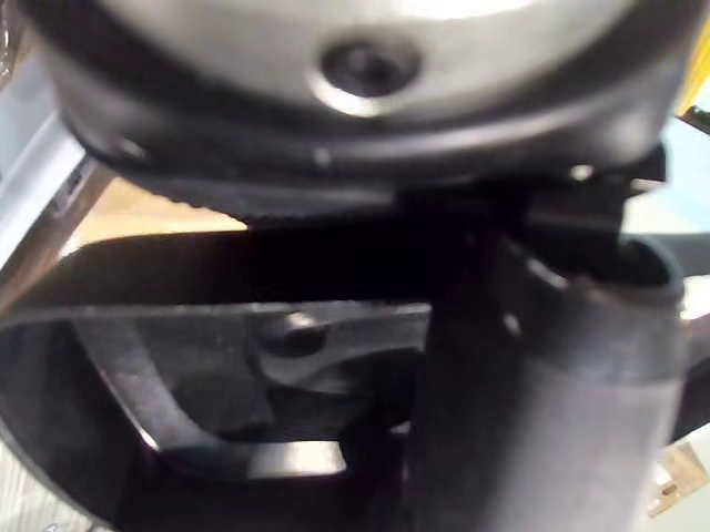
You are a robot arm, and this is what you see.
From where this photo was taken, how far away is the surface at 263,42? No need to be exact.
I'd say 4cm.
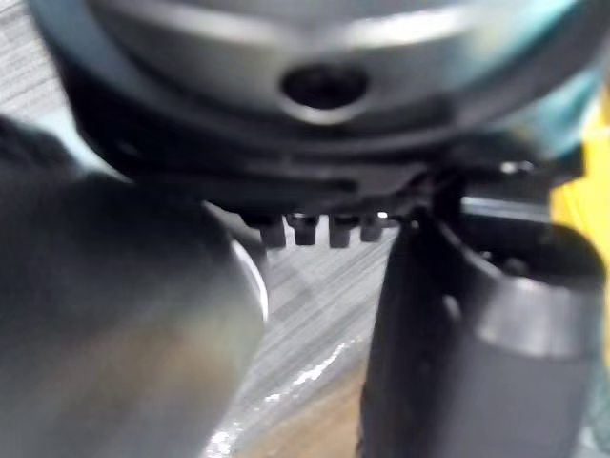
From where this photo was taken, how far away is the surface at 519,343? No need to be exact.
I'd say 4cm.
